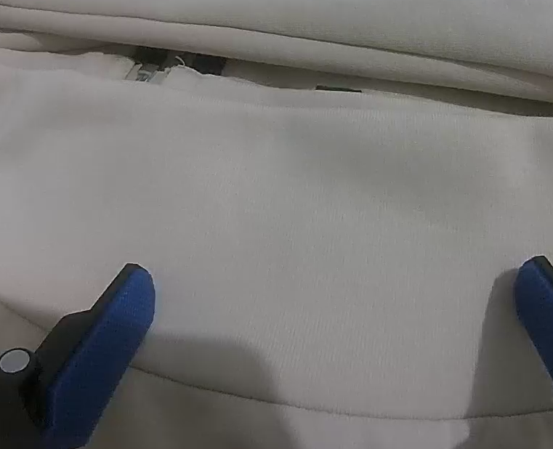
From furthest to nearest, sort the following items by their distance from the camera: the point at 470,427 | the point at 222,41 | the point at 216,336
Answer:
the point at 222,41 > the point at 216,336 > the point at 470,427

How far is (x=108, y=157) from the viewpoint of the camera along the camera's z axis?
139 millimetres

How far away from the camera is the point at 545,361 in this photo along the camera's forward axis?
0.286 ft

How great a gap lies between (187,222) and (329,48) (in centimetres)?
6.9

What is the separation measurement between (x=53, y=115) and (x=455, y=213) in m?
0.141

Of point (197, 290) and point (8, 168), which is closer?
point (197, 290)

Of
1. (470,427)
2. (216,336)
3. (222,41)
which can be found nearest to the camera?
(470,427)

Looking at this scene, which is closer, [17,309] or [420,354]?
[420,354]

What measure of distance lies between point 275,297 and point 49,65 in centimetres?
13.5

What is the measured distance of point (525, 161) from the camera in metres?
0.113

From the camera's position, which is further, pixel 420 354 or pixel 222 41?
pixel 222 41

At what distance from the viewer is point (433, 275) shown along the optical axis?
0.111 m

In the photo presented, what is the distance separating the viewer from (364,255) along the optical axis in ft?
0.384

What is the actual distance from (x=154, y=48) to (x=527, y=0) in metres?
0.134

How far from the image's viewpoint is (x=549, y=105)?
120mm

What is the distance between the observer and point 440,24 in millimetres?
119

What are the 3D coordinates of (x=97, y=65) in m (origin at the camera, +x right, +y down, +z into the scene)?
(-0.071, -0.058, 0.157)

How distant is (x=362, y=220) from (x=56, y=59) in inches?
5.56

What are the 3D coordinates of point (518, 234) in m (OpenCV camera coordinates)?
(0.065, 0.005, 0.109)

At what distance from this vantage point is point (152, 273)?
0.412 ft

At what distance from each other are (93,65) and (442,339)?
0.504ft

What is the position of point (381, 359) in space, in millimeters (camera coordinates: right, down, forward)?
(25, 35, 107)

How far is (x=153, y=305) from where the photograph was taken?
0.383 feet
